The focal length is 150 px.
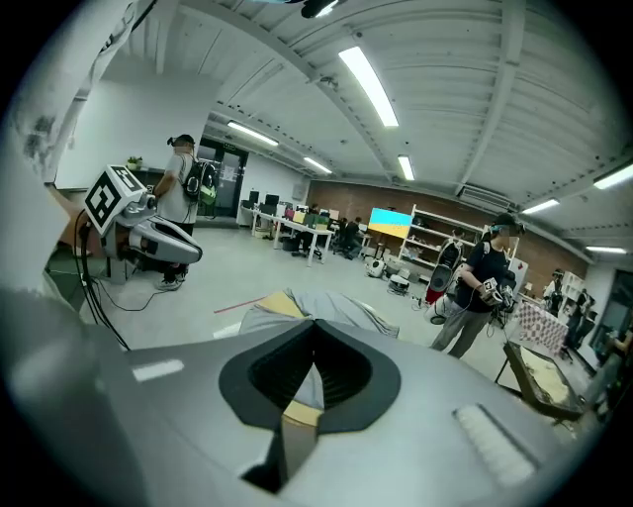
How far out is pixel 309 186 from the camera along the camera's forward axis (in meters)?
6.56

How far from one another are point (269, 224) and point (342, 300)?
417.1 centimetres

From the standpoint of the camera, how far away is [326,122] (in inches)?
94.33

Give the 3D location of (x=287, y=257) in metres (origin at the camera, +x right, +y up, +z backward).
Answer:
(-0.634, -0.239, -3.249)

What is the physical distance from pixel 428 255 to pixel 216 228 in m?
6.49

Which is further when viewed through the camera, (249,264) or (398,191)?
(398,191)

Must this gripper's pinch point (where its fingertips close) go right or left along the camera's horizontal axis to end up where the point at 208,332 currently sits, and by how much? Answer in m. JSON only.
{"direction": "left", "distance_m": 0.905}

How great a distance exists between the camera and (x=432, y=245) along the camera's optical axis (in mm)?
3702

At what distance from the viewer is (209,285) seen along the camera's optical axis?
160.6 cm

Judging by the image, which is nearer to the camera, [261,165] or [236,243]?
[236,243]

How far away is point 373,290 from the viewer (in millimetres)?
2602

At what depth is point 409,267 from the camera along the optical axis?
4090mm

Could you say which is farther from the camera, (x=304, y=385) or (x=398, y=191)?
(x=398, y=191)

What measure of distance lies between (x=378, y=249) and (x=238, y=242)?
4109 millimetres

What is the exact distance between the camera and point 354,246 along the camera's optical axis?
14.758 ft

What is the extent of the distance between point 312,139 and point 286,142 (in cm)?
68.3

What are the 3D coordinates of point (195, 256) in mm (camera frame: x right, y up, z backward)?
(-175, -14, -183)

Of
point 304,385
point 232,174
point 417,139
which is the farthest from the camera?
point 232,174

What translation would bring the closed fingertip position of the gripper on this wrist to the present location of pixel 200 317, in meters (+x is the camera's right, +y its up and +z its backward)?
(-1.074, -0.604, -1.012)

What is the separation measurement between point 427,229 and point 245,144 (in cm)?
558.9

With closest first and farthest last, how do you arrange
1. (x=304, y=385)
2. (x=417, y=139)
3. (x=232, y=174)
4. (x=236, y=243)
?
(x=304, y=385)
(x=417, y=139)
(x=236, y=243)
(x=232, y=174)

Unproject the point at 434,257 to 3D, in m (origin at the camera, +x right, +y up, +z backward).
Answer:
(3.382, -0.312, -3.625)

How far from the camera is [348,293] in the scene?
2320 millimetres

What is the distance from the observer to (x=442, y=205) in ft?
11.74

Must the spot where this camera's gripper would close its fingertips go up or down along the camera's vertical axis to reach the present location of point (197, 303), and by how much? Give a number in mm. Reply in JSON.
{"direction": "down", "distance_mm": 533}

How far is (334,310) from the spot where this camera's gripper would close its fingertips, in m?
0.55

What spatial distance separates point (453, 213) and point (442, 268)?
2.65 meters
